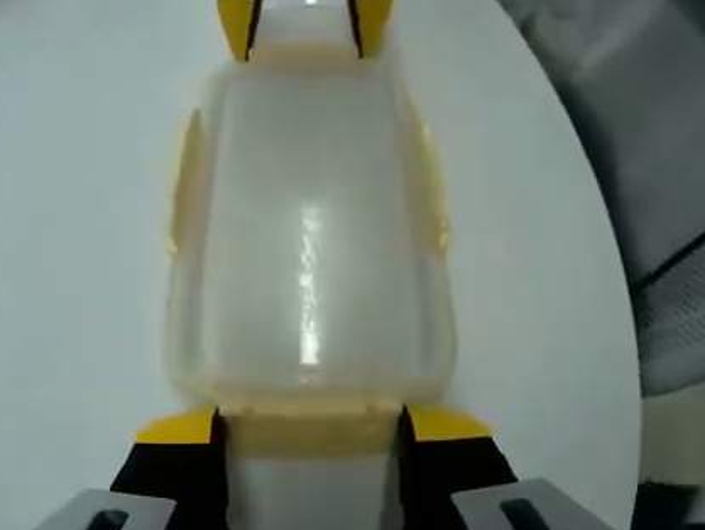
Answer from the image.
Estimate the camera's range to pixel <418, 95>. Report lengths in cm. 19 cm
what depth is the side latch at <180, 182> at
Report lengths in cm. 15 cm
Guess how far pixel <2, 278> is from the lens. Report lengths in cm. 12 cm
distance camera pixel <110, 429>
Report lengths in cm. 11 cm
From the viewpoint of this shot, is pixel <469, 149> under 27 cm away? yes
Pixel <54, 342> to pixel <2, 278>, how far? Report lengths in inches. 2 in
